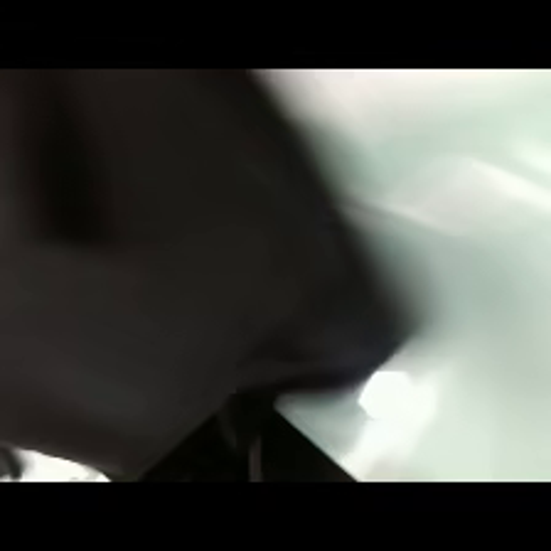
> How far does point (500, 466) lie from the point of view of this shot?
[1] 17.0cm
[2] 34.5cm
[1] 17.0cm
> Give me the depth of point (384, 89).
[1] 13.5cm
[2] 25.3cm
[1] 13.5cm
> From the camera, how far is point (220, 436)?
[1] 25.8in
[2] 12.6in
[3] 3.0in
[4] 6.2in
[4] 6.2in
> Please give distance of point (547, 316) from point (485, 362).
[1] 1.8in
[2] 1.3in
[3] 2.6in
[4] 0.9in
[4] 0.9in
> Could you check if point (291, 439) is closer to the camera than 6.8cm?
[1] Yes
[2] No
[2] No
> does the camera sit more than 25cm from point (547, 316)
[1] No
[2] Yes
[1] No
